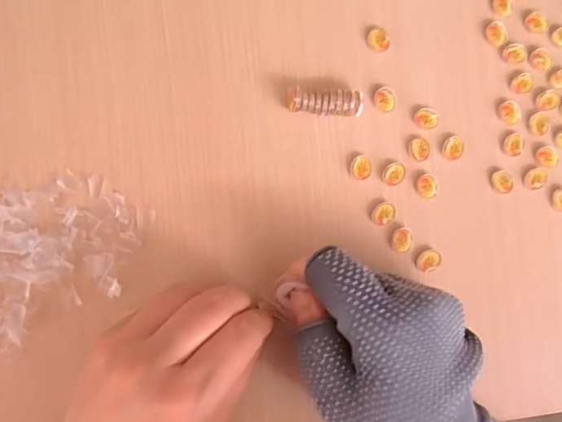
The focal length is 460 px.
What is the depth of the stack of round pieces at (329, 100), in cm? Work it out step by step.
Endpoints: (287, 100), (363, 103)
Actual span ≈ 4.3 cm
Span in pixels = sqrt((363 - 287)^2 + (103 - 100)^2) = 76 px
Depth = focal length * actual span / span in pixels = 460 * 4.3 / 76 = 26.0 cm
